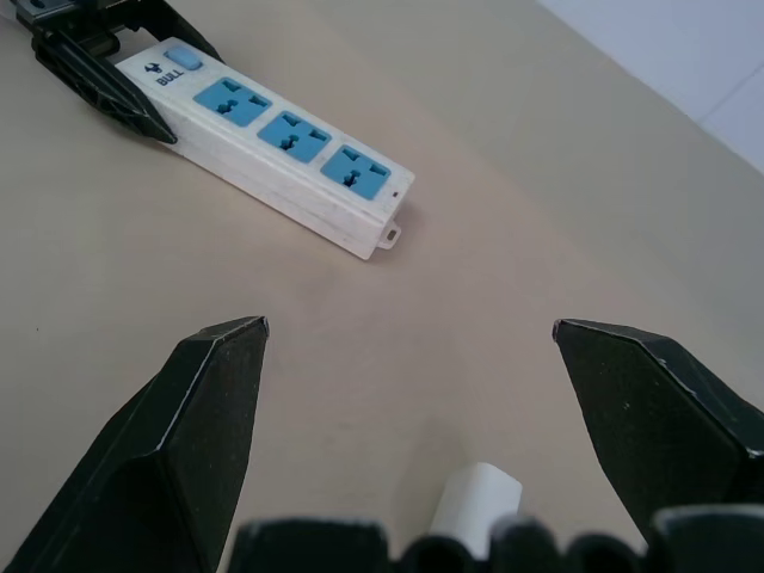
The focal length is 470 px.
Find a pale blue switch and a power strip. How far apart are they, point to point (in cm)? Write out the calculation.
Pale blue switch: at (179, 54), depth ≈ 26.0 cm
Power strip: at (236, 128), depth ≈ 24.5 cm
Offset across the image ≈ 6.0 cm
Depth offset = 26.0 - 24.5 = 1.5 cm
Distance = √(offset across the image² + depth offset²) = √(6.0² + 1.5²) = 6.2 cm
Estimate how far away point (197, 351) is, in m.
0.073
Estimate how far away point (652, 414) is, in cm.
7.0
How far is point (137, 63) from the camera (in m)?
0.246
